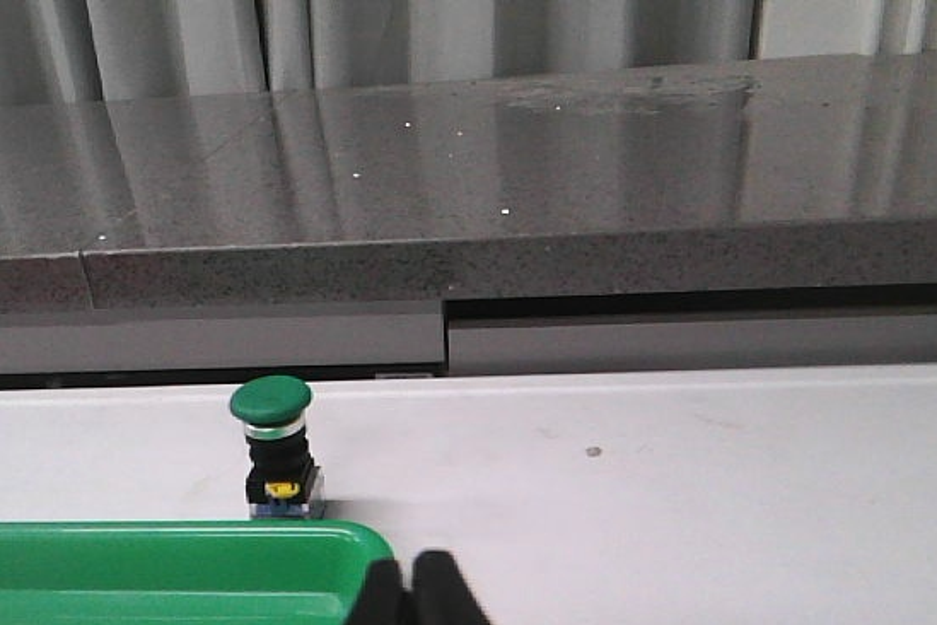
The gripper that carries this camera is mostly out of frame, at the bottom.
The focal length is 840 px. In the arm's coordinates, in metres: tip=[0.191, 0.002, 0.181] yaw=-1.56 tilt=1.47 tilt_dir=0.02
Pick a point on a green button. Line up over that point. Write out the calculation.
Green button: at (277, 444)
Going straight down, the gripper lands: below the image
Offset right in the image ~ -0.070 m
Offset up in the image ~ 0.245 m
Image right, in the arm's axes = (cos(yaw), sin(yaw)) = (cos(-1.56), sin(-1.56)) = (0.011, -1.000)
Image up, in the arm's axes = (-sin(yaw), cos(yaw)) = (1.000, 0.011)
Move = offset right * image right + offset up * image up = -0.070 * (0.011, -1.000) + 0.245 * (1.000, 0.011) = (0.244, 0.073) m
New position = tip + move = (0.191, 0.002) + (0.244, 0.073) = (0.435, 0.075) m
Distance to move = sqrt(0.244**2 + 0.073**2) = 0.255 m
Lined up already (within 0.02 m)? 0.255 >= 0.02, so no
